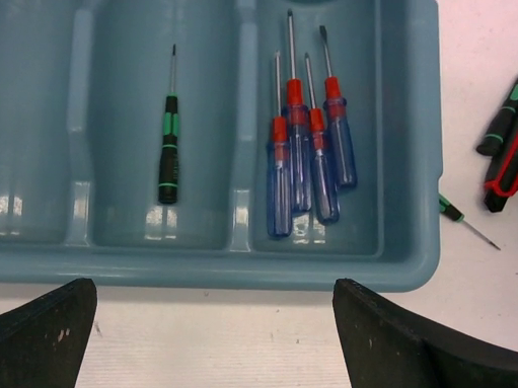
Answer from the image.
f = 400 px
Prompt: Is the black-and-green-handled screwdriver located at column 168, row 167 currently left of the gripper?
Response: Yes.

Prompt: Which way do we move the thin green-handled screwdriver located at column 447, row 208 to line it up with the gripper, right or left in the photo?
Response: left

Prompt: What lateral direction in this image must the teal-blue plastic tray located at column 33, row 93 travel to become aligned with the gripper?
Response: right

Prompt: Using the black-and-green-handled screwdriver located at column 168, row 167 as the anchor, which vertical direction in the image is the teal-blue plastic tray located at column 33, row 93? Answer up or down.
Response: up

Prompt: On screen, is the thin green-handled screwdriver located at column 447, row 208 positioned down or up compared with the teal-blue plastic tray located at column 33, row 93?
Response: down

